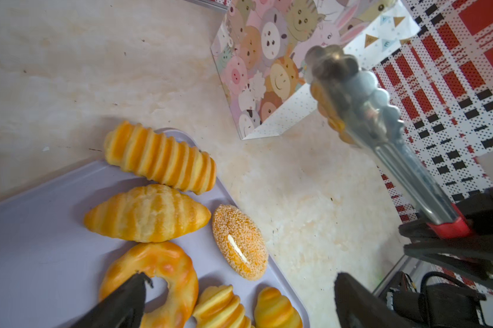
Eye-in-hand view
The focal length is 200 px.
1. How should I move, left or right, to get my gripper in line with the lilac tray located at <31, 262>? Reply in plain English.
In this image, the lilac tray located at <31, 262> sits on the gripper's left.
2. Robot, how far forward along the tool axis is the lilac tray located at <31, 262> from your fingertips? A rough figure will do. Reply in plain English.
Along the tool axis, the lilac tray located at <31, 262> sits beyond the tool tip by 8 cm.
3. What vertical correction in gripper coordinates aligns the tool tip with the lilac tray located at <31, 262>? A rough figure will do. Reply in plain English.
The up/down move of the end effector in its own frame that lines it up with the lilac tray located at <31, 262> is 8 cm down.
